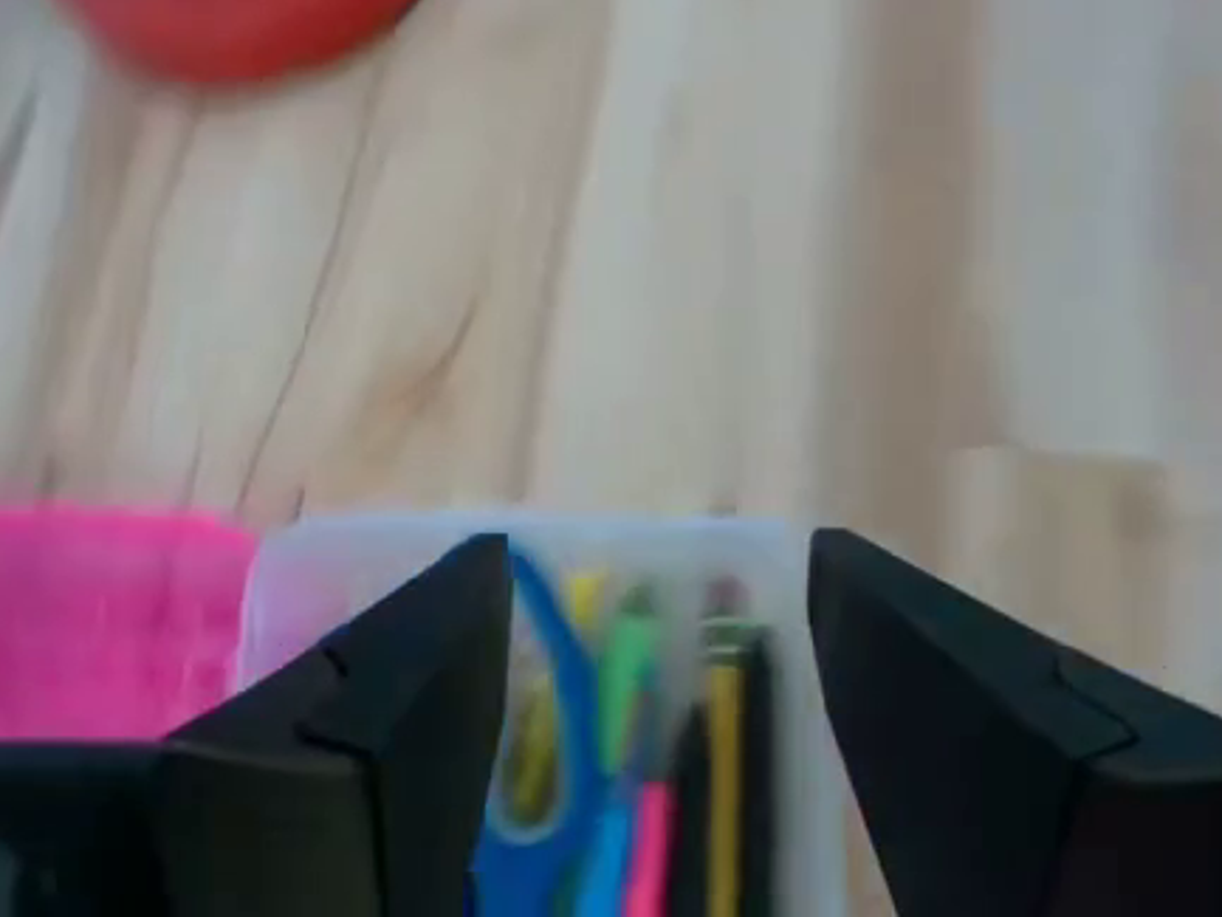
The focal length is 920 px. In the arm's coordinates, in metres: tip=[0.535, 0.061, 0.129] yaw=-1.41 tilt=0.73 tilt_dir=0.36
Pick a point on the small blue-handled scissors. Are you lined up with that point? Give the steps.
Small blue-handled scissors: pixel (529, 856)
Going straight down, the gripper lands at: (709, 666)
Error right in the picture ≈ -0.041 m
Error up in the picture ≈ -0.039 m
Picture right, in the arm's axes = (cos(yaw), sin(yaw)) = (cos(-1.41), sin(-1.41)) = (0.160, -0.987)
Picture up, in the arm's axes = (-sin(yaw), cos(yaw)) = (0.987, 0.160)
Move = error right × picture right + error up × picture up = -0.041 × (0.160, -0.987) + (-0.039) × (0.987, 0.160) = (-0.045, 0.034) m
Target = tip + move = (0.535, 0.061) + (-0.045, 0.034) = (0.490, 0.095) m
Length of the move = √((-0.045)² + 0.034²) = 0.056 m
Lined up (within 0.02 m)? 0.056 ≥ 0.02, so no
